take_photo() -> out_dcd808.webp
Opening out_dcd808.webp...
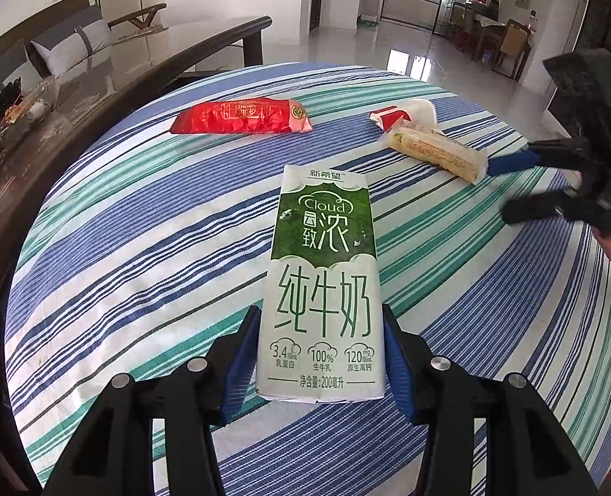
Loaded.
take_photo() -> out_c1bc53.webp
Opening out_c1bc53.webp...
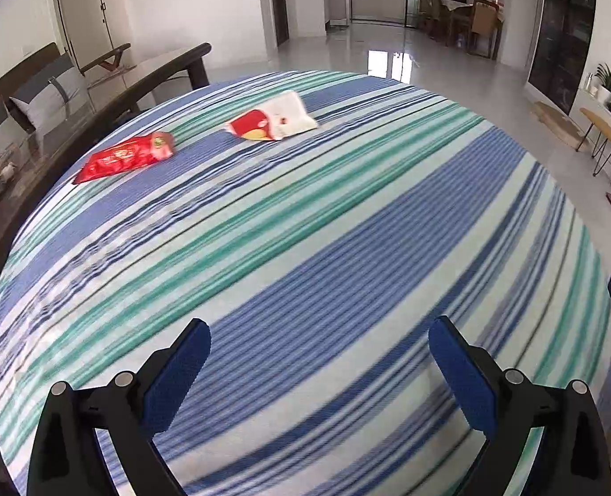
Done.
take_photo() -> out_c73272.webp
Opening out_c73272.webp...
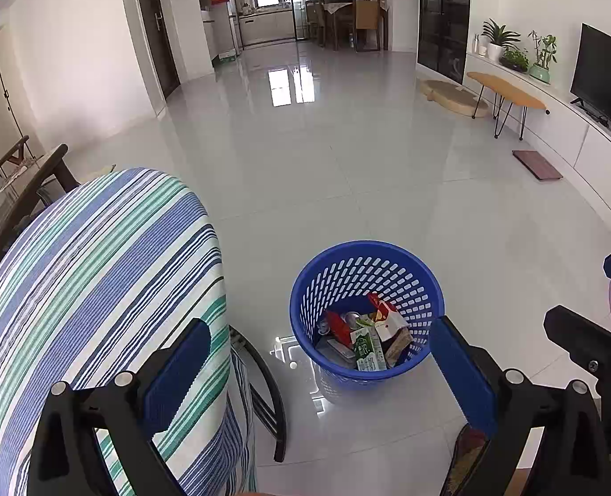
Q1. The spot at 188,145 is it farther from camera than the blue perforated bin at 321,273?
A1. Yes

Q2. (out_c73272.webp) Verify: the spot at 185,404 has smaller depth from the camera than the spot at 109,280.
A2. Yes

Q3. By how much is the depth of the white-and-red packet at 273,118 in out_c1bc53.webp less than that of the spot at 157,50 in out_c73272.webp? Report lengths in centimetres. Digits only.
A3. 191.9

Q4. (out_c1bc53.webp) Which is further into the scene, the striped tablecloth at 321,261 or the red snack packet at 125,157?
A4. red snack packet

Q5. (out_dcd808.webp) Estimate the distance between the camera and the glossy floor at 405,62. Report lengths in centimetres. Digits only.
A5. 190.7

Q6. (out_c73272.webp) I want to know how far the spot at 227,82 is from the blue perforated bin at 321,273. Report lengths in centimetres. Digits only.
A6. 274.8

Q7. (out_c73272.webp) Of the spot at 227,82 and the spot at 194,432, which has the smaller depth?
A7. spot at 194,432

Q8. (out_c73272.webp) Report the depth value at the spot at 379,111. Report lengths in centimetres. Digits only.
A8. 149.5

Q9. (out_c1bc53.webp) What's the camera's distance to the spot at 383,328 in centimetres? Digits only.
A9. 12.6

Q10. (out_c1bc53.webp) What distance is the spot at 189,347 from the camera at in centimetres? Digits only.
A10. 9.4

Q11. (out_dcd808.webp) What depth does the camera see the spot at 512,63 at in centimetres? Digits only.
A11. 227.7

